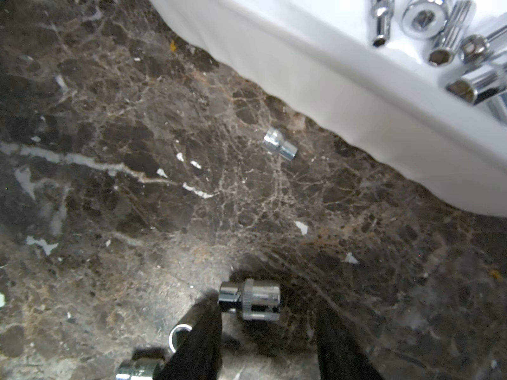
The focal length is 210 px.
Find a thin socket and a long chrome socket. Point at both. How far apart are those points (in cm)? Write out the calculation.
Thin socket: at (447, 42), depth ≈ 10.3 cm
Long chrome socket: at (504, 29), depth ≈ 10.1 cm
Gap in the image plane ≈ 2.6 cm
Depth gap = 10.3 − 10.1 = 0.2 cm
Distance = √(gap in the image plane² + depth gap²) = √(2.6² + 0.2²) = 2.6 cm
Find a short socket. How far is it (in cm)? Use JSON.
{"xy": [426, 13], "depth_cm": 10.5}
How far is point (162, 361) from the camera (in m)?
0.108
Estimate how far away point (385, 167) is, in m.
0.111
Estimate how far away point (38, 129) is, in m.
0.122
